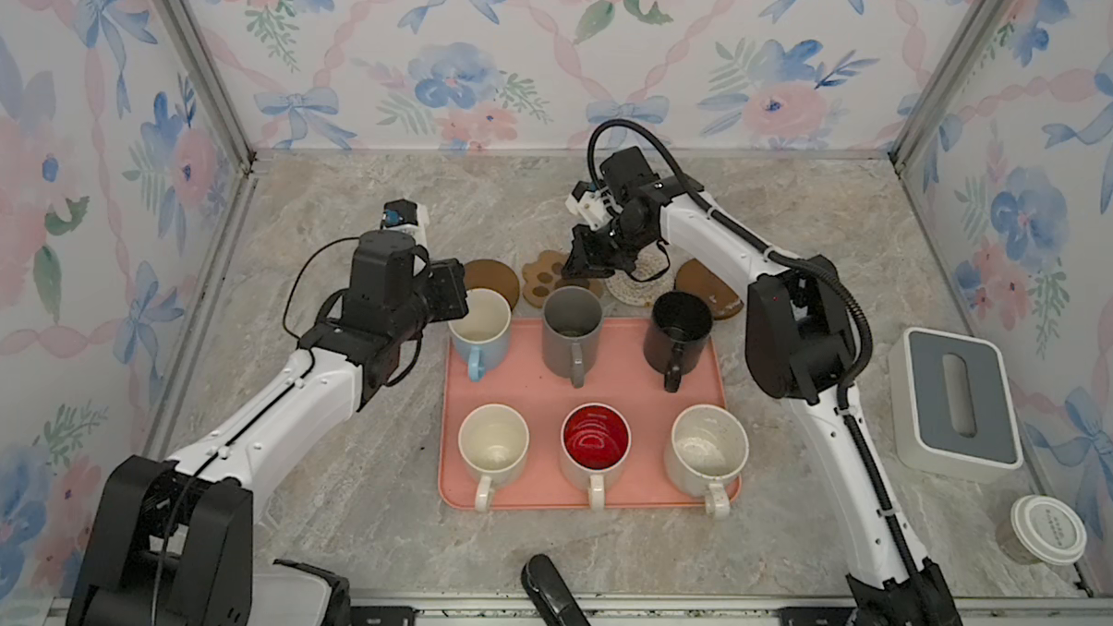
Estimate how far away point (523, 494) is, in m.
0.846
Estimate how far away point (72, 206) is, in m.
0.805
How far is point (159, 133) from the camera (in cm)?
101.1
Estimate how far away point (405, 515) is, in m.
0.846
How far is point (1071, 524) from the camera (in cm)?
77.0
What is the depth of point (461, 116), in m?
1.202
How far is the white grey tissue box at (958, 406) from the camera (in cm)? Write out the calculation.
True size ≈ 19.3 cm
Edges: (958, 333), (958, 478)
Size in pixels = 478 - 333 = 145 px
Focal length ≈ 690 px
Depth = focal length · true size / size in pixels = 690 · 19.3 / 145 = 91.8 cm
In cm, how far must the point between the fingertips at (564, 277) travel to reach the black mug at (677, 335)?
19.4
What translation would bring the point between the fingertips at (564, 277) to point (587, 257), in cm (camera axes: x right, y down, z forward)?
2.8, -3.6, -9.9
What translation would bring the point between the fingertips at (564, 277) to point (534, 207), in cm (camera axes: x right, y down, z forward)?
-4.7, -11.0, 9.7
